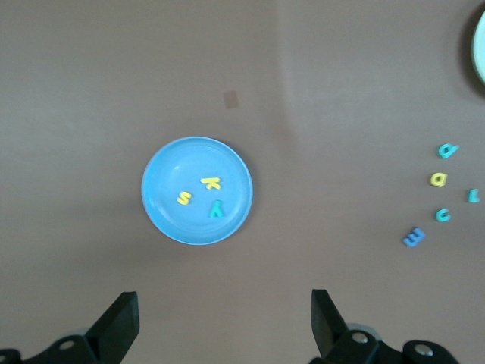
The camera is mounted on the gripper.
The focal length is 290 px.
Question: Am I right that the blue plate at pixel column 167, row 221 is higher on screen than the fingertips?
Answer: Yes.

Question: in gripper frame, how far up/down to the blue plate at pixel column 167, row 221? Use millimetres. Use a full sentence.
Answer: The TCP, moving up or down in the end effector's frame to center on the blue plate at pixel column 167, row 221, needs to go 39 millimetres down.

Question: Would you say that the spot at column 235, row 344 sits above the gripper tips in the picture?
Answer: No.

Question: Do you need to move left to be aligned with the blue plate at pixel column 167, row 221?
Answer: Yes

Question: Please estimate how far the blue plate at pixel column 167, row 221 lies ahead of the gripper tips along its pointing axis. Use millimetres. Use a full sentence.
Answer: The fingertips would come level with the blue plate at pixel column 167, row 221 after a forward move of 386 millimetres.

